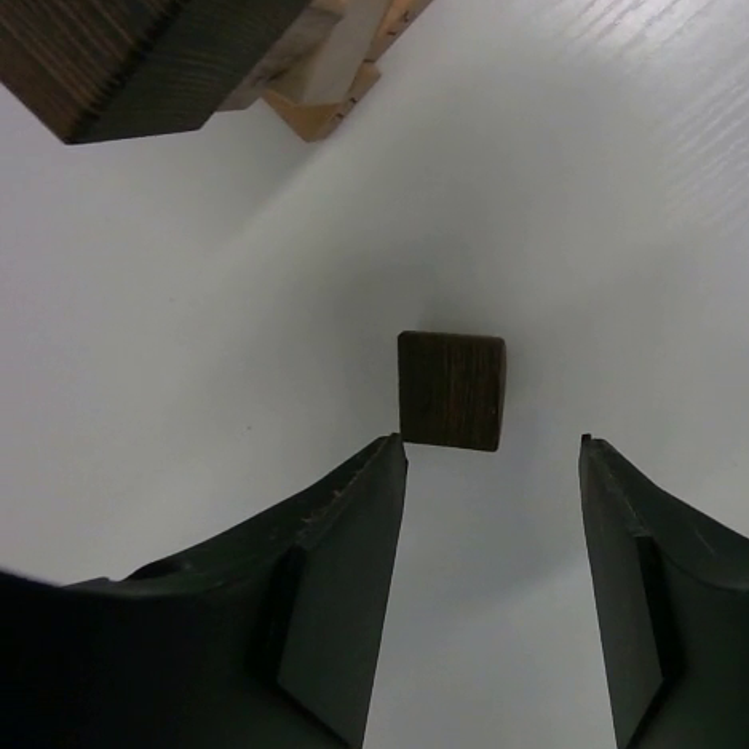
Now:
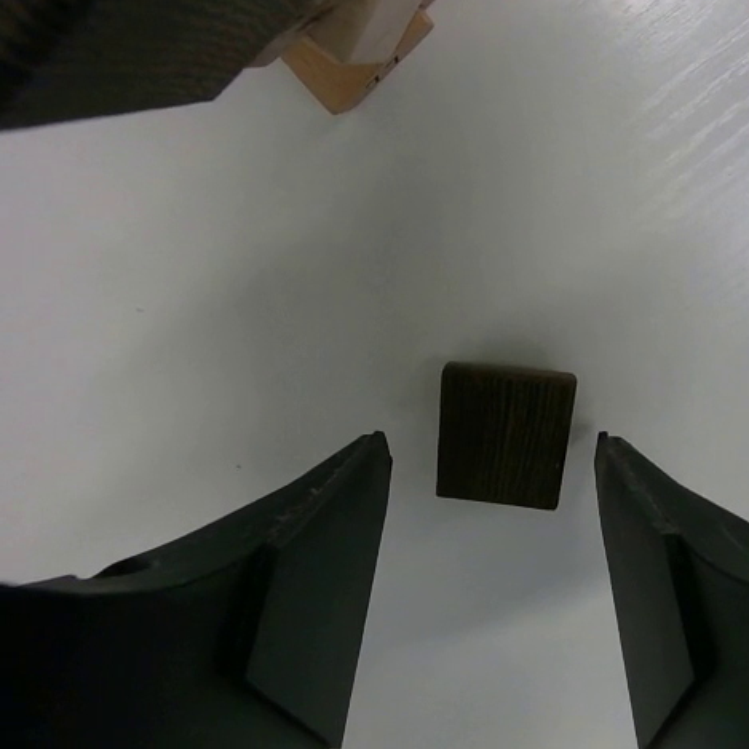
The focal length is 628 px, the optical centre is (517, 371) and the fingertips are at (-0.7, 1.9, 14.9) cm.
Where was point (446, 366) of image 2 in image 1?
[400, 335]
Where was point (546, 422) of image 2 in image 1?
[481, 375]
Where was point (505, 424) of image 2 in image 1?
[448, 379]
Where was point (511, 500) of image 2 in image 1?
[459, 443]
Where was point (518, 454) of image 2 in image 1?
[461, 403]
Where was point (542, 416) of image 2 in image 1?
[477, 370]
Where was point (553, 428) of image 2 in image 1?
[487, 380]
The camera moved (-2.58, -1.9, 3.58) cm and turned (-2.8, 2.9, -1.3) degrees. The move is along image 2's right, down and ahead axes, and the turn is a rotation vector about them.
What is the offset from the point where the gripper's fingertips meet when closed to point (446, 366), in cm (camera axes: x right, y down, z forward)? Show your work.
In image 1: (400, 335)
Lens distortion: small
Without the rotation = (400, 335) rotated by (2.8, -2.9, 1.3) degrees = (367, 300)
Parallax in x = 367 − 446 = -79 px
Pixels from centre = 367 − 517 = -150 px
Depth = (focal length × move right − pixels from centre × move ahead) / parallax = (628 × (-2.58) − (-150) × 3.58) / (-79) = (-1620.24 − (-537)) / (-79) = -1083.24 / (-79) = 13.7 cm
Right of the camera = (x − centre x) × depth / focal length = (446 − 517) × 13.7 / 628 = -1.5 cm
Down from the camera = (y − centre y) × depth / focal length = (366 − 371) × 13.7 / 628 = -0.1 cm
From the fingertips = (right, down, depth) − fingertips = (-1.5, -0.1, 13.7) − (-0.7, 1.9, 14.9) = (-0.8, -2.0, -1.2) cm
Between the fingers? no
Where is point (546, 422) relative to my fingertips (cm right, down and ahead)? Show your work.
In image 1: (481, 375)
Lens distortion: small
Without the rotation = (481, 375) rotated by (2.8, -2.9, 1.3) degrees = (449, 343)
Parallax in x = 449 − 546 = -97 px
Pixels from centre = 449 − 517 = -68 px
Depth = (focal length × move right − pixels from centre × move ahead) / parallax = (628 × (-2.58) − (-68) × 3.58) / (-97) = (-1620.24 − (-243.44)) / (-97) = -1376.8 / (-97) = 14.2 cm
Right of the camera = (x − centre x) × depth / focal length = (546 − 517) × 14.2 / 628 = 0.7 cm
Down from the camera = (y − centre y) × depth / focal length = (422 − 371) × 14.2 / 628 = 1.2 cm
From the fingertips = (right, down, depth) − fingertips = (0.7, 1.2, 14.2) − (-0.7, 1.9, 14.9) = (1.4, -0.7, -0.7) cm
Between the fingers? yes
